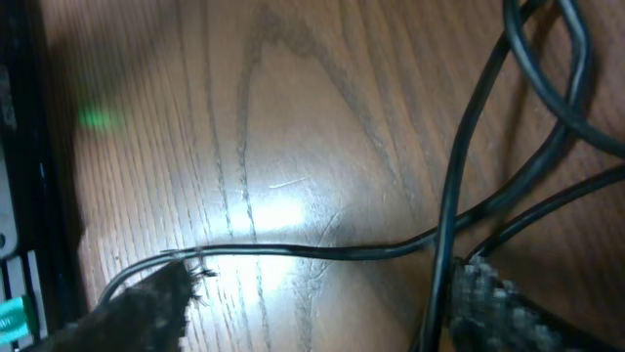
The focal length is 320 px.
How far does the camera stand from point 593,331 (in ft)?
0.36

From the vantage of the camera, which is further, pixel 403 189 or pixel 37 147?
pixel 37 147

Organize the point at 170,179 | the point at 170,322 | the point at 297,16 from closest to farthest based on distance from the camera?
the point at 170,322 < the point at 297,16 < the point at 170,179

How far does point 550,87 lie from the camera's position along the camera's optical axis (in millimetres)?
110

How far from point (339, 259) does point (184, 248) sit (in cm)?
8.7

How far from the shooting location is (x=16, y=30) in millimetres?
217

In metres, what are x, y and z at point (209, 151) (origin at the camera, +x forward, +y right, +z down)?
(0.170, -0.054, -0.012)

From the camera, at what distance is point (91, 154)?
0.657 ft

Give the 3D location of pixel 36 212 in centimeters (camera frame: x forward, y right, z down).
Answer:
(19.2, -16.7, 2.3)

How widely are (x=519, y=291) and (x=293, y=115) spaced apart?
0.12 m

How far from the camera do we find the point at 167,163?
0.18m

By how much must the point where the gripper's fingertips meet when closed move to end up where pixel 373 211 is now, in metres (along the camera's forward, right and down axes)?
(0.044, 0.028, -0.018)

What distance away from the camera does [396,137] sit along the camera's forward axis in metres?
0.14

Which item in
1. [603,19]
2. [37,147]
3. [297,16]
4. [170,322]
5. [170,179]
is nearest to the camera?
[170,322]

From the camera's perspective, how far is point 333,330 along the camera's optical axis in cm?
14.2

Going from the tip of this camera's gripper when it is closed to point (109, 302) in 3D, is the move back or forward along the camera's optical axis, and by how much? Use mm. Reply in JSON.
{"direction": "back", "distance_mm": 22}

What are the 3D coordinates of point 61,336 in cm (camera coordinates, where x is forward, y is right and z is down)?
(6.0, -4.8, 3.1)

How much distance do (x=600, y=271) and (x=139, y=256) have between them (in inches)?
8.42

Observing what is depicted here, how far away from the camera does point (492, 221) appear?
0.12 metres

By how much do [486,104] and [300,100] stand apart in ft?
0.27

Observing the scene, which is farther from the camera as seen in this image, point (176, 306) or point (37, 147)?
point (37, 147)

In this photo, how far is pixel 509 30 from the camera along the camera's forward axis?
0.12 m

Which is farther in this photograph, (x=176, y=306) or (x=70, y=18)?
(x=70, y=18)

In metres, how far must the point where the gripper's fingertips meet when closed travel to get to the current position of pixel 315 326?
0.06

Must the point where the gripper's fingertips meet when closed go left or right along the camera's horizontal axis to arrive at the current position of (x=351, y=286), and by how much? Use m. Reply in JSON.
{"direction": "right", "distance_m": 0.019}

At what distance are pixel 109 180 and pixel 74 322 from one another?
90 mm
